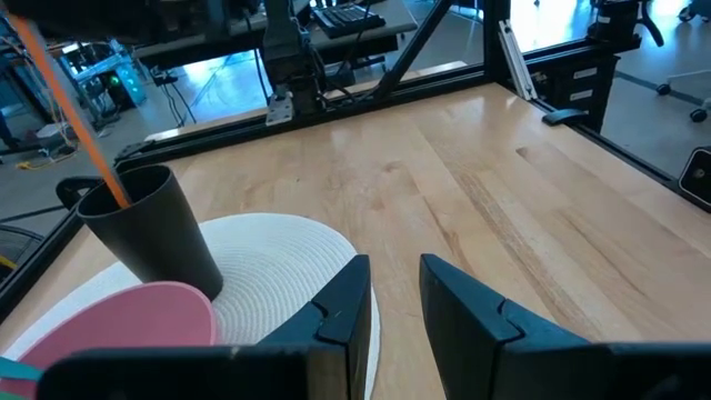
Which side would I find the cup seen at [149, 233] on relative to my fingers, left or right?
Left
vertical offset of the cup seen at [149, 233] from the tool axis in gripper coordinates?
Down by 6.7 centimeters
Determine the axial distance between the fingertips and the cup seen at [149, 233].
Around 17.1 centimeters
